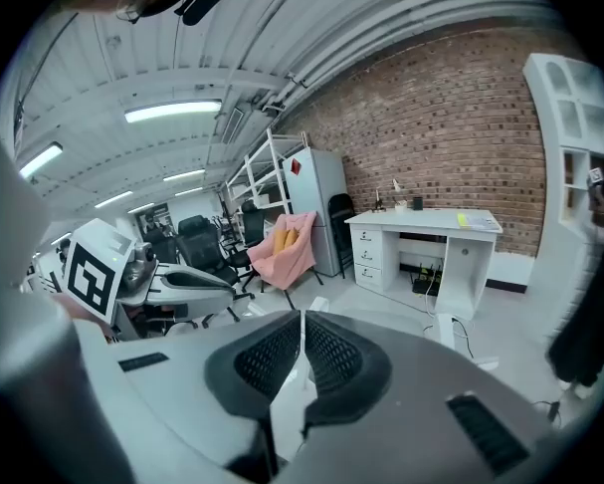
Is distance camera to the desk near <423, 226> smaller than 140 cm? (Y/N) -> Y.
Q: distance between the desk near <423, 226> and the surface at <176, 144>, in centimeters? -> Measured point to point, the desk near <423, 226> and the surface at <176, 144> are 444.8 cm apart.
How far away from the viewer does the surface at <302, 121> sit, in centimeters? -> Looking through the camera, the surface at <302, 121> is about 203.4 cm away.
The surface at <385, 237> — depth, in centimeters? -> From the viewpoint of this photo, the surface at <385, 237> is 124.2 cm away.
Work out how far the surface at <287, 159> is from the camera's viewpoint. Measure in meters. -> The range from the camera to the surface at <287, 159> is 1.667 m.
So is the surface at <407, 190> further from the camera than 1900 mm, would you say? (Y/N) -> N.
